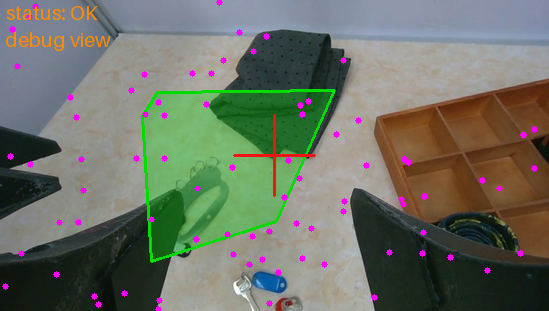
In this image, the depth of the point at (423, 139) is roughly 0.443 meters.
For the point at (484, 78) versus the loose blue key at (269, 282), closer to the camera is the loose blue key at (269, 282).
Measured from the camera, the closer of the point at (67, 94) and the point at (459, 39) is the point at (459, 39).
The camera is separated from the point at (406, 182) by 0.370 meters.
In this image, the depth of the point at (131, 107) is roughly 0.630 meters.
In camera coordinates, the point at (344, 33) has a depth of 0.618 meters.
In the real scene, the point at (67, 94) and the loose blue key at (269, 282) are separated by 0.734 meters, point to point.
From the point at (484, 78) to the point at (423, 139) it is 0.176 meters.
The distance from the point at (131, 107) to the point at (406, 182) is 0.582 meters.
